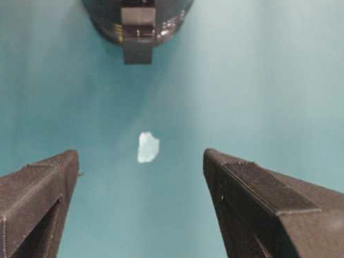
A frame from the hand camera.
Question: Please compute the straight-line distance between pixel (23, 191) and the cup holder at (140, 14).
A: 7 centimeters B: 13 centimeters
Answer: B

Question: Camera distance of the cup holder at (140, 14)?
A: 21 centimeters B: 7 centimeters C: 13 centimeters
Answer: A

Question: Between pixel (132, 209) and pixel (116, 206), what's the distance, in centimetres? No need to be exact.
Answer: 1 centimeter

Question: Distance of pixel (116, 206) from the lens?
A: 13 centimeters B: 47 centimeters C: 7 centimeters D: 25 centimeters
Answer: D

Question: Which one is closer to the lens, pixel (261, 238) or pixel (306, 29), in this image?
A: pixel (306, 29) B: pixel (261, 238)
Answer: B

Question: Next, the distance between pixel (197, 245) and pixel (261, 238).
A: 29 centimeters B: 15 centimeters C: 56 centimeters
Answer: B

Question: From the camera, how far is pixel (132, 209)?
A: 25 centimeters B: 54 centimeters C: 11 centimeters
Answer: A

Question: Give me the range from the camera to pixel (23, 191).
A: 8 centimeters B: 15 centimeters C: 11 centimeters D: 6 centimeters
Answer: C

